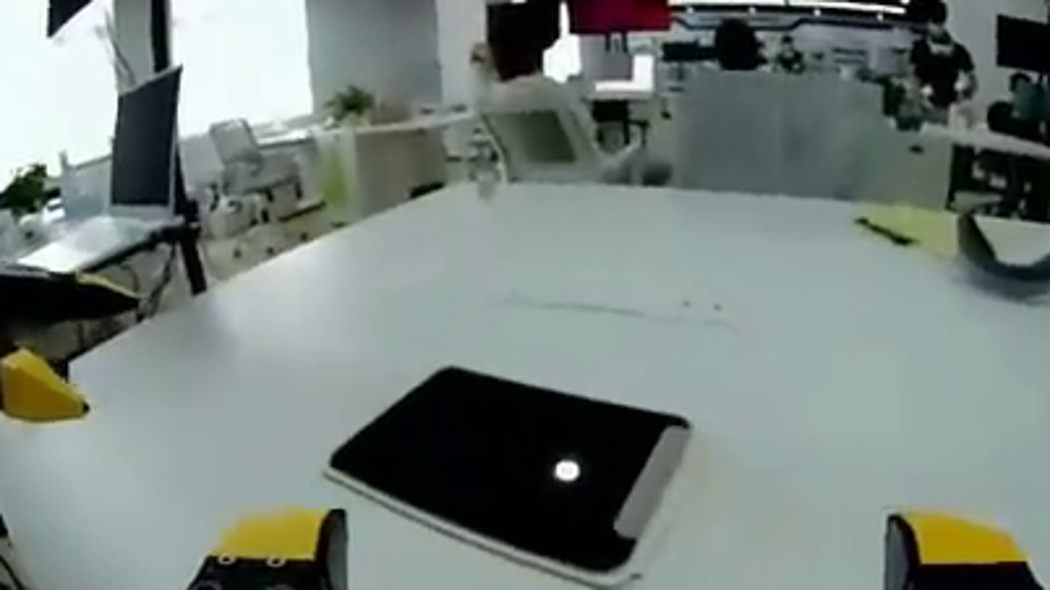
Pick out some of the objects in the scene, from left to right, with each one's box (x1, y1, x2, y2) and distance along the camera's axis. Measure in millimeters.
1. silver laptop: [18, 68, 180, 274], 699 mm
2. white office chair: [180, 133, 225, 196], 3912 mm
3. white office chair: [209, 120, 300, 214], 3564 mm
4. green potted plant: [324, 86, 376, 125], 3934 mm
5. black tablet: [329, 368, 690, 585], 333 mm
6. white office chair: [674, 70, 885, 198], 1097 mm
7. yellow paper: [859, 204, 959, 258], 802 mm

